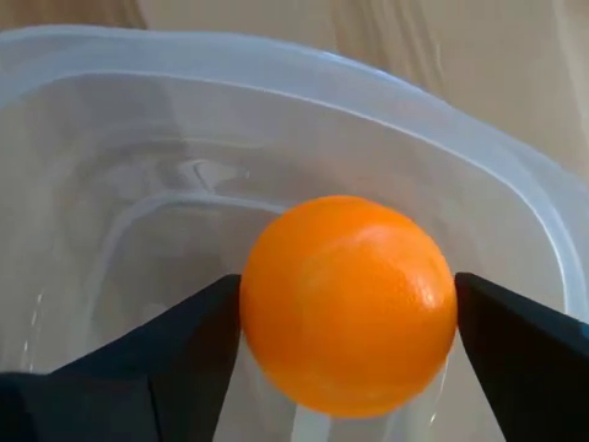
breadth of the orange fruit: 5.0 cm
distance from camera to the orange fruit: 8.5 cm
